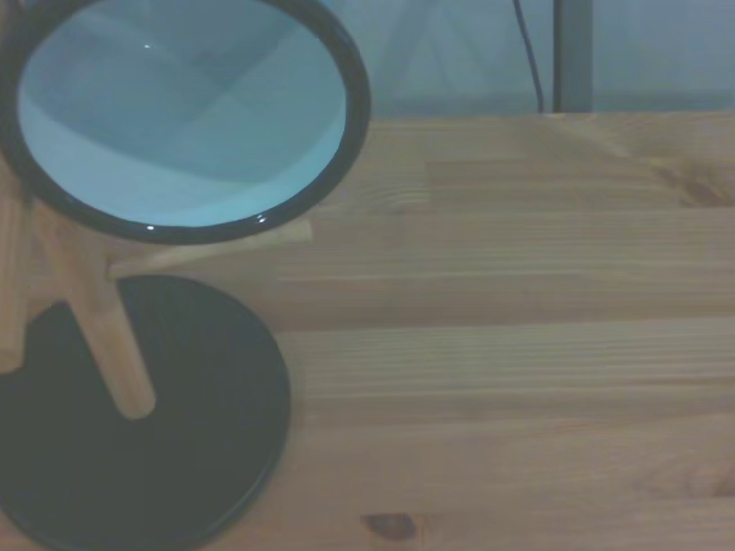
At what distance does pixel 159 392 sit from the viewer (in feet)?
1.369

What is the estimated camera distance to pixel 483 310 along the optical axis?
0.475 metres

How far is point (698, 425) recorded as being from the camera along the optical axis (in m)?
0.443

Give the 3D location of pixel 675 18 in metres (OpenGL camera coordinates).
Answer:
(0.347, 0.291, -0.903)

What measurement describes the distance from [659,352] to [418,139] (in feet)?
0.765

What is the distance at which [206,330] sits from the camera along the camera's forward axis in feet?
1.445

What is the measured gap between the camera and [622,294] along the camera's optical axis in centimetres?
48.7

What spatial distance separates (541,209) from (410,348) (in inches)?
6.10

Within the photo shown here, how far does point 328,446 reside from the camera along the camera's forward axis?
1.387 ft

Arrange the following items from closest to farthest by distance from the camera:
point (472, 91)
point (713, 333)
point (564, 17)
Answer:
point (713, 333), point (564, 17), point (472, 91)

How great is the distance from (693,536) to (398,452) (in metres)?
0.155

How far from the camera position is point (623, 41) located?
92.5cm

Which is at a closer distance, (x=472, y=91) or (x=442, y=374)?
(x=442, y=374)

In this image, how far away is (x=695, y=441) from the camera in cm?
43.8

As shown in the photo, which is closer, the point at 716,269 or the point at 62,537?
the point at 62,537

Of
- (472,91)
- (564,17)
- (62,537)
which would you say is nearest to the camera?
(62,537)

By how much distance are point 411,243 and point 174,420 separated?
0.607 ft

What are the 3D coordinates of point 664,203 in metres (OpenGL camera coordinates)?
(0.207, 0.050, -0.556)

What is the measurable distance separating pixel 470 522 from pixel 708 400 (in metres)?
0.157

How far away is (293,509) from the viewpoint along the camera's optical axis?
0.404 metres

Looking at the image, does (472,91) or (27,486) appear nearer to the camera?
(27,486)

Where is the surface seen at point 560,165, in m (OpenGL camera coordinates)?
(0.142, 0.081, -0.582)

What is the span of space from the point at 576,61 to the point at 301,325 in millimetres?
350
